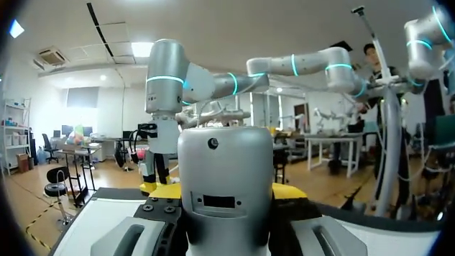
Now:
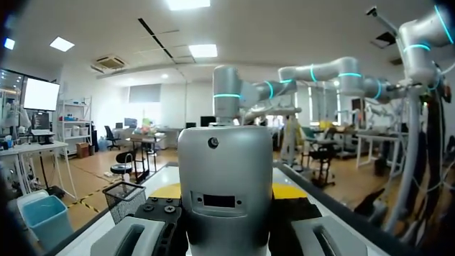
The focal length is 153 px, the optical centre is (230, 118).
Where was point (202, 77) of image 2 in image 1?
[140, 80]
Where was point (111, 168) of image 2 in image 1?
[45, 189]
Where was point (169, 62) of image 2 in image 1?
[109, 62]
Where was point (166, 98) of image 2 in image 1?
[103, 103]
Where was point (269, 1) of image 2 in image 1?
out of view
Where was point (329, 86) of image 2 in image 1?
[273, 92]
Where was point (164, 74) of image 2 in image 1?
[102, 75]
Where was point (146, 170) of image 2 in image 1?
[84, 188]
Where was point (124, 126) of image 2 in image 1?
[62, 135]
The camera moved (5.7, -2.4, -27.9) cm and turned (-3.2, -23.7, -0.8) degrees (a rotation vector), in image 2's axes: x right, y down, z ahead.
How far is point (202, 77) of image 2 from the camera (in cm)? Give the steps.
Match in image 1: (140, 80)
Lens distortion: too large to triangulate
Estimated depth ≈ 490.8 cm
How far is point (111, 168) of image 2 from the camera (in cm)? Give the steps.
Match in image 1: (45, 189)
Lens distortion: too large to triangulate
Estimated depth ≈ 135.3 cm
